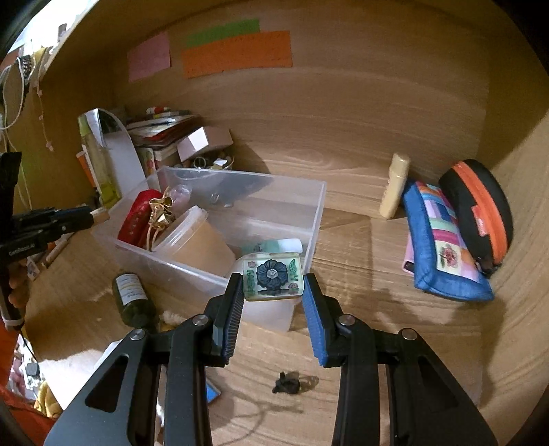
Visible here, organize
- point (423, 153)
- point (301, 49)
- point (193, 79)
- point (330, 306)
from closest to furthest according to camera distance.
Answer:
point (330, 306) → point (301, 49) → point (423, 153) → point (193, 79)

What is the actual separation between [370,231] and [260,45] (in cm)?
32.7

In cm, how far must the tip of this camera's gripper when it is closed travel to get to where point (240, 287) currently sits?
3.1

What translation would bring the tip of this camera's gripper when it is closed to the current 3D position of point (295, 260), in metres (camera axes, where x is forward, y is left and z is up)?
(-0.007, -0.013, 0.018)

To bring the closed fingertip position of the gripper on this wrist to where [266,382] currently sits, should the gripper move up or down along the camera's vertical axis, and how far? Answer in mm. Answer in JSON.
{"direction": "down", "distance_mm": 95}

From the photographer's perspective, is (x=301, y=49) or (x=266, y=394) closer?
(x=266, y=394)

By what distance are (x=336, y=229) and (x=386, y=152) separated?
14.6cm

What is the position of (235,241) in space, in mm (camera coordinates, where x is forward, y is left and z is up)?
(279, 47, -16)

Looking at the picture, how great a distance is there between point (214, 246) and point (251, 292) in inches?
3.92

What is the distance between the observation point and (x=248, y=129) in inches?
13.32

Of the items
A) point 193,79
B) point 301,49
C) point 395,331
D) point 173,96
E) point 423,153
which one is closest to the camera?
point 395,331

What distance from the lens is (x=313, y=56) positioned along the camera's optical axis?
0.735 ft

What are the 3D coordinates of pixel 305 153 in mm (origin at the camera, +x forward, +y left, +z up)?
(334, -56, 124)

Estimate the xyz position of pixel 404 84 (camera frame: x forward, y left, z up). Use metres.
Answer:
(0.200, -0.184, 0.201)

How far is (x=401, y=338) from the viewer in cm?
6.1

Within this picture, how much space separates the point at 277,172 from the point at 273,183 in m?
0.121

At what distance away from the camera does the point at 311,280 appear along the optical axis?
10.7 centimetres

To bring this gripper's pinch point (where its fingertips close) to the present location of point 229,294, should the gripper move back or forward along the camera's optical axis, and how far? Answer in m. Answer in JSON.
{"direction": "back", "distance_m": 0.035}

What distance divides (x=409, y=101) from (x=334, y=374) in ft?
1.128

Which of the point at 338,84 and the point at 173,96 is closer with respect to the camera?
the point at 338,84

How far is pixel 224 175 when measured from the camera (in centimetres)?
27.5

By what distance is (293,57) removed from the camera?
23.4 centimetres

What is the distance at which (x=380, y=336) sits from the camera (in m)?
0.067

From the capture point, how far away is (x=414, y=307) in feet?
0.609

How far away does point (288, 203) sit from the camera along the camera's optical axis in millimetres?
275

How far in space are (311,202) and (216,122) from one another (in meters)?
0.238
